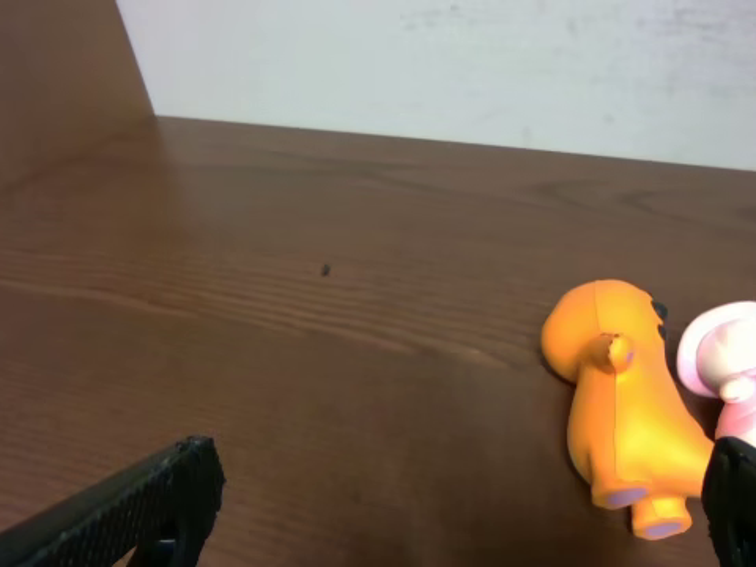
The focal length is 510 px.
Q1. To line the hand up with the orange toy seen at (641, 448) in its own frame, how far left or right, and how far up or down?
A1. right by 8.2 cm and down by 9.0 cm

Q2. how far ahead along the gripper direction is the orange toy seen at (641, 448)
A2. 9.8 cm

